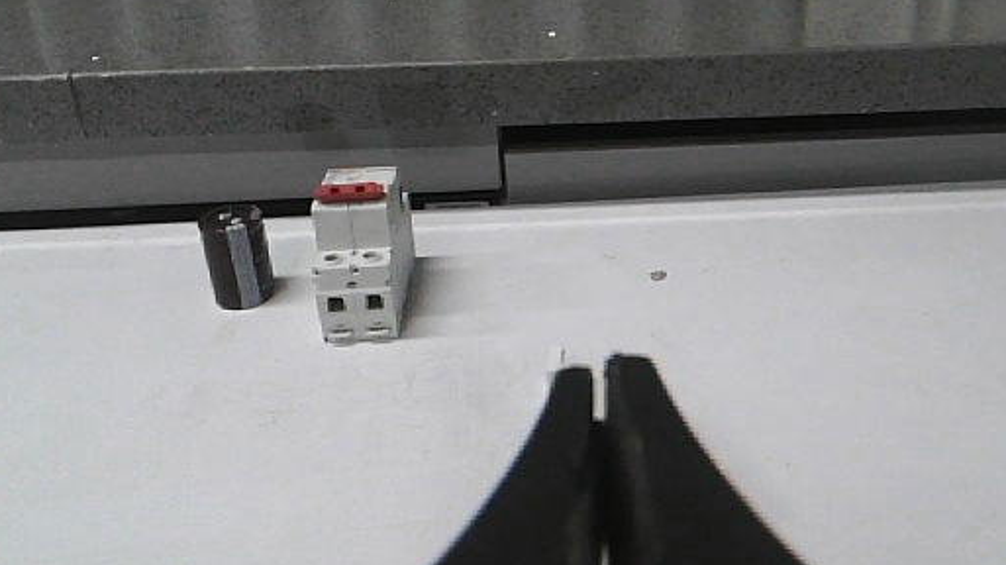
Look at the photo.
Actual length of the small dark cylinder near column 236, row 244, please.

roughly 51 millimeters

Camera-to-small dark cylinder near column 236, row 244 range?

roughly 475 millimeters

